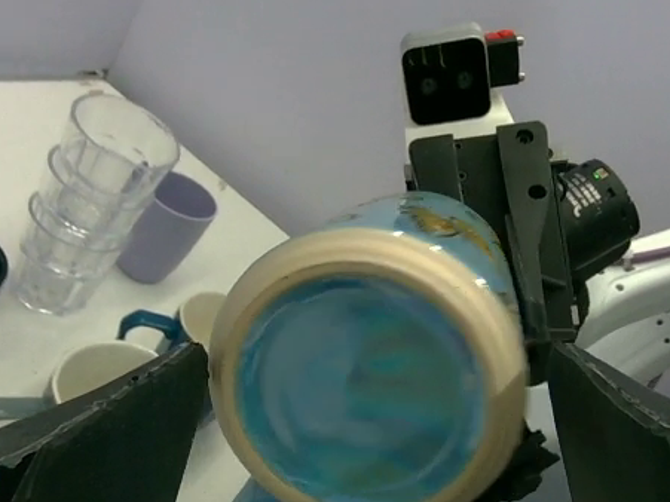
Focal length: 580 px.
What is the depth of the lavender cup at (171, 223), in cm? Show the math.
True span ≈ 12.2 cm
Edge pixels: (134, 280), (198, 183)
Span in the image = sqrt((198 - 134)^2 + (280 - 183)^2) = 116 px
Distance from the camera = focal length * true span / span in the image = 580 * 12.2 / 116 = 61.0 cm
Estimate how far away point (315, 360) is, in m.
0.141
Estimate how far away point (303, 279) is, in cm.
13.4
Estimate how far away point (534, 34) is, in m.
0.746
